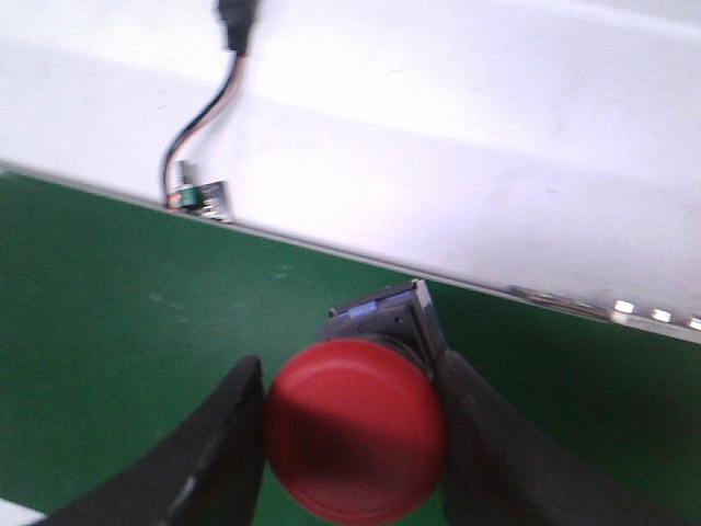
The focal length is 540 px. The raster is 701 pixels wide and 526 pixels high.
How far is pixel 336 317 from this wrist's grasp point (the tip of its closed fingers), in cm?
2.5

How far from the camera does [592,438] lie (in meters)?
0.216

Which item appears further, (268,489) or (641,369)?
(268,489)

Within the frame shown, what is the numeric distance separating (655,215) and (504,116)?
0.091 meters

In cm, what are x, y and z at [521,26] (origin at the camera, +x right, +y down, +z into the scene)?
(9.2, -11.8, 28.8)

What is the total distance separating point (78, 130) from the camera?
32.4cm

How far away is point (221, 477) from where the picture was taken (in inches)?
3.05

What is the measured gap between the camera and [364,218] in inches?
11.74

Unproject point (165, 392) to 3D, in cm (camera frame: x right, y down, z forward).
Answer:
(-8.1, 6.4, 24.3)

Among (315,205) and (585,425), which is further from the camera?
(315,205)

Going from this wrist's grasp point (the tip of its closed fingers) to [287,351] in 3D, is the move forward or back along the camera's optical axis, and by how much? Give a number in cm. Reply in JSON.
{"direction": "forward", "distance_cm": 11.8}

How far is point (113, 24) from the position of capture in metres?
0.323

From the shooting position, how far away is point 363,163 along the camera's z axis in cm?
29.9

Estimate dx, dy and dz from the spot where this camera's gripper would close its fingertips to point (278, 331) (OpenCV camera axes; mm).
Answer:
(-33, 3, 118)

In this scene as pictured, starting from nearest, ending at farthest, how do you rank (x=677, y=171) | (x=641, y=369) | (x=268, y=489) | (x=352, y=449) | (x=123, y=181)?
(x=352, y=449) → (x=641, y=369) → (x=268, y=489) → (x=677, y=171) → (x=123, y=181)

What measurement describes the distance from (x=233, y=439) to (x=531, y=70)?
0.867 feet

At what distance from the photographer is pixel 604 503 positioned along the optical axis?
0.209ft

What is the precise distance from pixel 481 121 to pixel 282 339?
158 millimetres

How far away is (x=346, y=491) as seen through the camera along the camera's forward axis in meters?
0.098

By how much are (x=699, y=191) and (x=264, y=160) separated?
22.8cm

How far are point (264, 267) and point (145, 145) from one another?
0.134m

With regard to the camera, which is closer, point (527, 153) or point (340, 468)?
point (340, 468)

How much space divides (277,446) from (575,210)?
0.232 meters

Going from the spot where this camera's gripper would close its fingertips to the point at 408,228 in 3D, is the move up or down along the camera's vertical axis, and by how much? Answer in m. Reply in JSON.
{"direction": "up", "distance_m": 0.044}

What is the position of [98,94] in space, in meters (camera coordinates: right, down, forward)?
(-0.148, -0.092, 0.323)

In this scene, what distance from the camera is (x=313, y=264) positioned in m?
0.232

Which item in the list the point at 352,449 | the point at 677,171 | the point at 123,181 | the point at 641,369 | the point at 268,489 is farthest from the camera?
the point at 123,181
